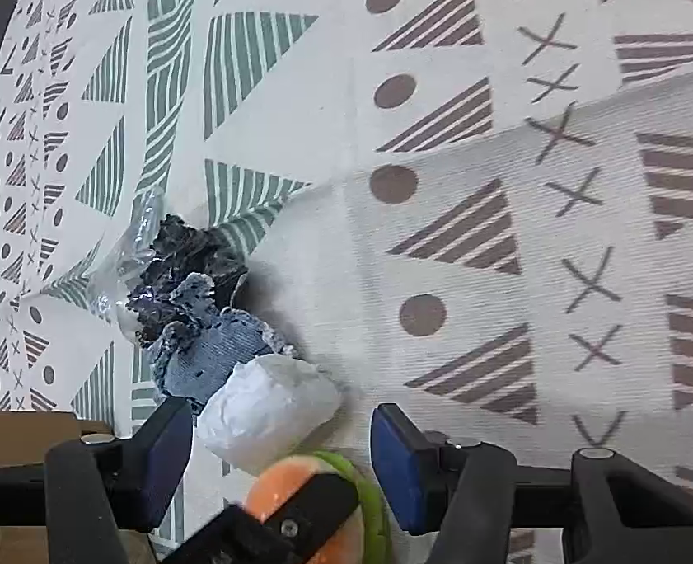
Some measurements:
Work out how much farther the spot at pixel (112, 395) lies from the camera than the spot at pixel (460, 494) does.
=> 9.9 in
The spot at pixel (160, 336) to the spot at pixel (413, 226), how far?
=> 4.2 in
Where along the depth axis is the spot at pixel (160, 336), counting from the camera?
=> 9.1 in
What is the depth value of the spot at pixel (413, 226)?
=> 8.0 in
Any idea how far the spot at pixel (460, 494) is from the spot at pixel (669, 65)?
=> 5.4 in
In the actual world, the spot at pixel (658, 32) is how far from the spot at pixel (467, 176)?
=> 3.1 in
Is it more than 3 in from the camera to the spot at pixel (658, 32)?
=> yes
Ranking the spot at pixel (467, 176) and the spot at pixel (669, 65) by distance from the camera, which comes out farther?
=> the spot at pixel (467, 176)
